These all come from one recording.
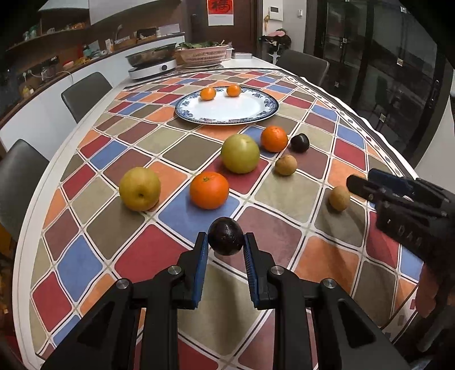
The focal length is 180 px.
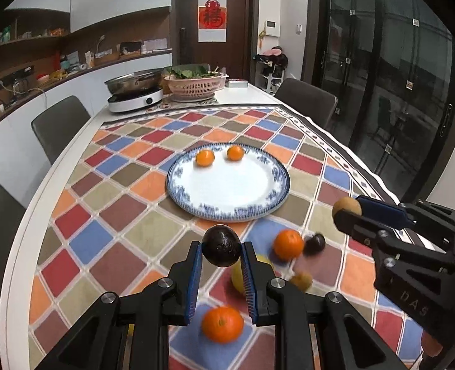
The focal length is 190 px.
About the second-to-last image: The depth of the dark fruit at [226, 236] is 0.111 meters.
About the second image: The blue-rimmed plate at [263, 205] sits 0.285 meters from the camera.
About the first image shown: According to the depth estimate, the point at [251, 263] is 0.082 meters from the camera.
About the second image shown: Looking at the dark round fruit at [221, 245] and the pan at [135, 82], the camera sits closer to the dark round fruit.
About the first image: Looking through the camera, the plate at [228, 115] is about 0.309 meters away.
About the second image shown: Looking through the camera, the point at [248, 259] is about 0.096 meters away.
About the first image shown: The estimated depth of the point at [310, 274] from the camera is 0.137 meters.
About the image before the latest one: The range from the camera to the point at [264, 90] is 0.422 meters.
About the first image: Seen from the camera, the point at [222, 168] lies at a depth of 0.224 meters.
